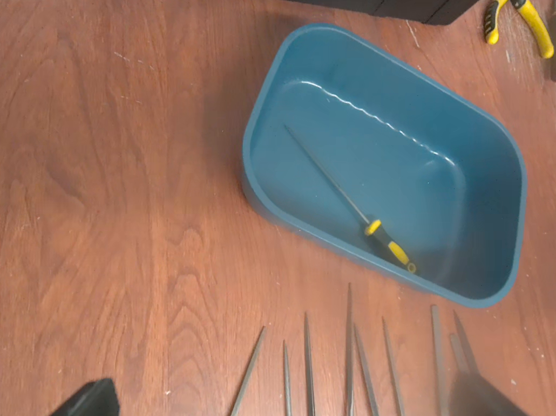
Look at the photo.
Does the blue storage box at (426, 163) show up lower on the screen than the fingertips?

no

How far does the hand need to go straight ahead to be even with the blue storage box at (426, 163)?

approximately 10.9 inches

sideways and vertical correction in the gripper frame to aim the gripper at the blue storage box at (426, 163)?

right 5.6 inches, down 2.6 inches

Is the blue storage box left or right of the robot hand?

right

